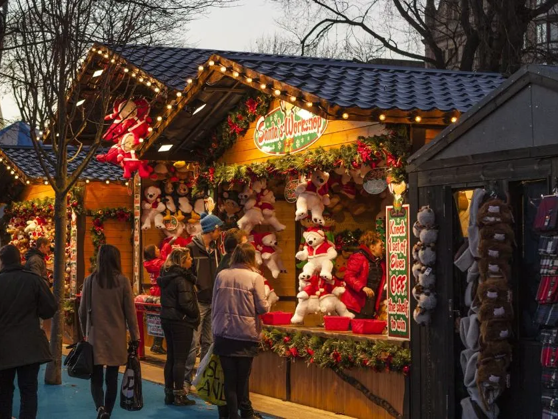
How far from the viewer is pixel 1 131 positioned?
3002cm

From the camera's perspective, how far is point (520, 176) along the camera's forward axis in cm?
724

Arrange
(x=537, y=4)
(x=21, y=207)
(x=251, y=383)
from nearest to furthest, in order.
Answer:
(x=251, y=383), (x=21, y=207), (x=537, y=4)

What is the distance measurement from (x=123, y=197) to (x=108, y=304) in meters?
9.97

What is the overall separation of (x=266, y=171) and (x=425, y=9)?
57.5 ft

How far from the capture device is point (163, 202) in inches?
623

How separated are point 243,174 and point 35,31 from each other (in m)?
3.17

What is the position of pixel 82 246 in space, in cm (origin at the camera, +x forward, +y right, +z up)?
(1840, -369, -69)

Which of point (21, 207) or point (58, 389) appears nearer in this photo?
point (58, 389)

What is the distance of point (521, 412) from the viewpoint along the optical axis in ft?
24.0

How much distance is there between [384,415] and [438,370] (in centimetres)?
131

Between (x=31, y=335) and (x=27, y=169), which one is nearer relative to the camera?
(x=31, y=335)

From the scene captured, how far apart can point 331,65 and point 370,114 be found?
252 cm

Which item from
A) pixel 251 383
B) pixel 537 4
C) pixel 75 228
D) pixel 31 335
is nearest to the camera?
pixel 31 335

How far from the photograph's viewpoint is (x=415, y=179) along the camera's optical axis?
341 inches

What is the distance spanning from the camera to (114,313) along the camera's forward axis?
353 inches

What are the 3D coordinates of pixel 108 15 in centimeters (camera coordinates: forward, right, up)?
(1312, -228, 260)

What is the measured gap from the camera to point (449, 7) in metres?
26.4

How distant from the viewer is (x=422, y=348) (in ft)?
28.1

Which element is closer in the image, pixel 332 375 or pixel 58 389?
pixel 332 375

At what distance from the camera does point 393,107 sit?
29.2ft

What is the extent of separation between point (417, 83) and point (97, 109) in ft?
29.9

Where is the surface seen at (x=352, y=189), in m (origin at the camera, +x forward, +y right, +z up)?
(11.71, 0.88, 0.24)
